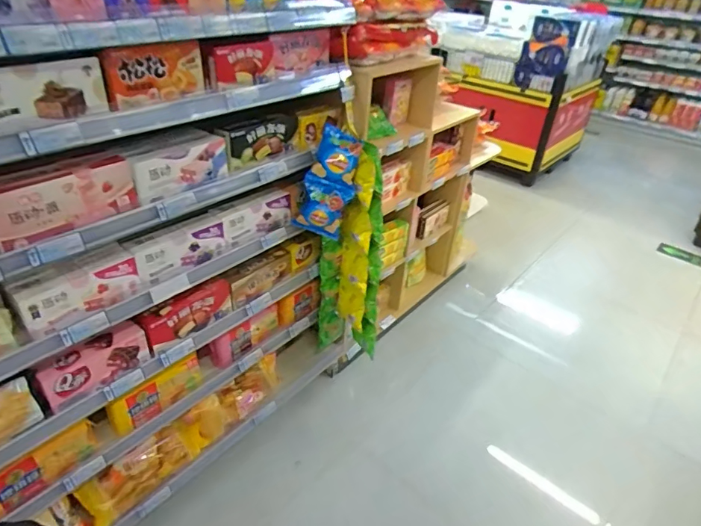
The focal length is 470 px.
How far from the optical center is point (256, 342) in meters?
1.553

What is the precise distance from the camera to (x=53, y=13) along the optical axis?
776 mm

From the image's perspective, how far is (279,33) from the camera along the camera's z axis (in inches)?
45.83

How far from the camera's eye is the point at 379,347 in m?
2.255

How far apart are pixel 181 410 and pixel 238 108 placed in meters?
0.870

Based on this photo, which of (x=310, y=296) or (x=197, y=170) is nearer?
(x=197, y=170)

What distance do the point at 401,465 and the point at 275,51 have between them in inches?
54.05

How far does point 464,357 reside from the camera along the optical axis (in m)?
2.279

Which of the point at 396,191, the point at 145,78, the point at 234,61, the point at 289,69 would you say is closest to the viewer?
the point at 145,78

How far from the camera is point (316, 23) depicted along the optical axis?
1241mm

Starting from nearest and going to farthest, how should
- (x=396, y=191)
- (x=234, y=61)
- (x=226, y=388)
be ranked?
(x=234, y=61) → (x=226, y=388) → (x=396, y=191)

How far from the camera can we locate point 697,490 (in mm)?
1669

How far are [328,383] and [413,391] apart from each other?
1.248 feet

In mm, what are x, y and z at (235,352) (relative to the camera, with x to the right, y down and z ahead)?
(-366, 284, 1495)

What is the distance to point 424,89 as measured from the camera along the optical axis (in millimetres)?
1697

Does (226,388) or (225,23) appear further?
(226,388)

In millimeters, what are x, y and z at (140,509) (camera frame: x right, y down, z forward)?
(-578, 678, 1294)

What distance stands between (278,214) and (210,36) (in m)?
0.500

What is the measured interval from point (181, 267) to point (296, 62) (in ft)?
2.021

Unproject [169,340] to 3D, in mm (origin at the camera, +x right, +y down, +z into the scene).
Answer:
(-472, 202, 1228)

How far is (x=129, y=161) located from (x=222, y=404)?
81.9 centimetres

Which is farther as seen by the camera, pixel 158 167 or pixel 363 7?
pixel 363 7

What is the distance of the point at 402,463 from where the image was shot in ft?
5.418
